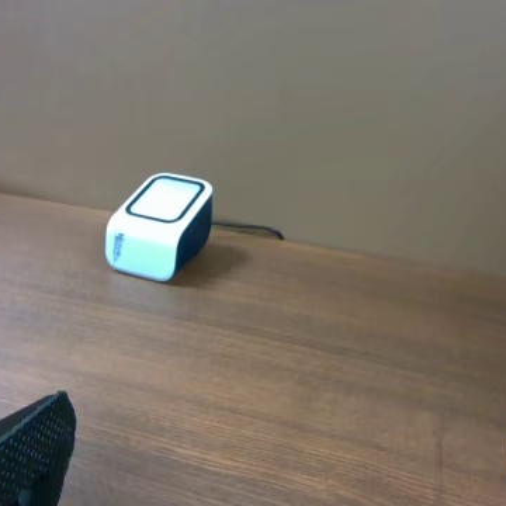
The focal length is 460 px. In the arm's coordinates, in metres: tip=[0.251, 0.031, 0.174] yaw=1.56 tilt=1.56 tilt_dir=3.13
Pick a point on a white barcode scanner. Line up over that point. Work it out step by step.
White barcode scanner: pixel (159, 225)
Spot straight below the gripper: below the picture
Gap right in the picture ≈ -0.138 m
Gap up in the picture ≈ 0.388 m
Picture right, in the arm's axes = (cos(yaw), sin(yaw)) = (cos(1.56), sin(1.56)) = (0.011, 1.000)
Picture up, in the arm's axes = (-sin(yaw), cos(yaw)) = (-1.000, 0.011)
Move = gap right * picture right + gap up * picture up = -0.138 * (0.011, 1.000) + 0.388 * (-1.000, 0.011) = (-0.390, -0.134) m
New position = tip + move = (0.251, 0.031) + (-0.390, -0.134) = (-0.139, -0.103) m
Length of the move = sqrt((-0.390)^2 + (-0.134)^2) = 0.412 m
Lined up already (within 0.02 m)? 0.412 >= 0.02, so no
